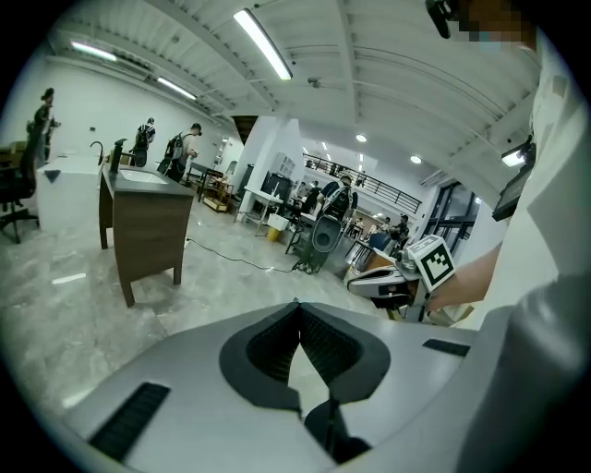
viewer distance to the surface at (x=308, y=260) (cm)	208.1
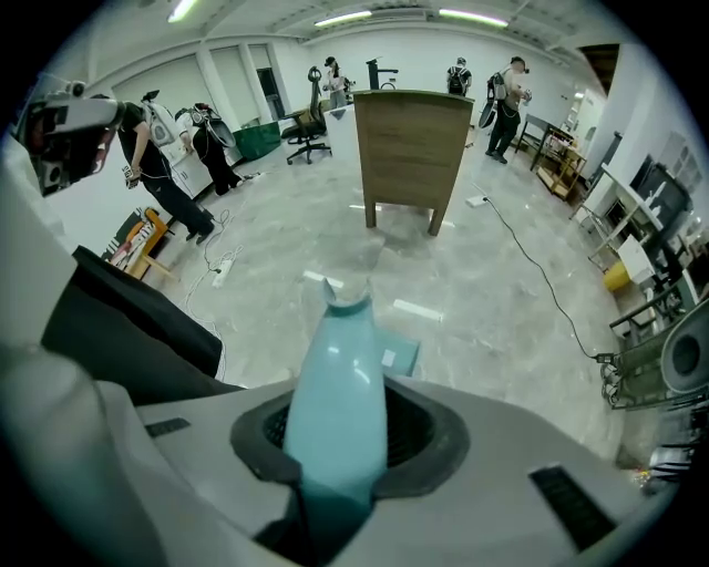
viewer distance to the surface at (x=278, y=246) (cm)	108.1
